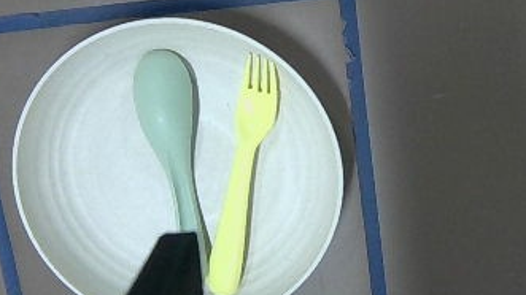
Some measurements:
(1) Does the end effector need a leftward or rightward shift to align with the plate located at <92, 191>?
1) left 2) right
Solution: 1
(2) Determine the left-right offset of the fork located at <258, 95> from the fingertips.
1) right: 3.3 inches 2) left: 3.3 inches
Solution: 2
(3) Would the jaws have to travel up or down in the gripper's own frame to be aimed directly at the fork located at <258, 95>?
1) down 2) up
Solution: 1
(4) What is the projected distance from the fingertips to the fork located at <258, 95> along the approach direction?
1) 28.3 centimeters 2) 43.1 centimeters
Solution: 1
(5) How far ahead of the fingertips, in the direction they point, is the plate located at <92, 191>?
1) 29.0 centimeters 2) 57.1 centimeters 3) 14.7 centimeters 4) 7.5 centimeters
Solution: 1
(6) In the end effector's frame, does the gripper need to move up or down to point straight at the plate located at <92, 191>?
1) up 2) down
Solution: 2
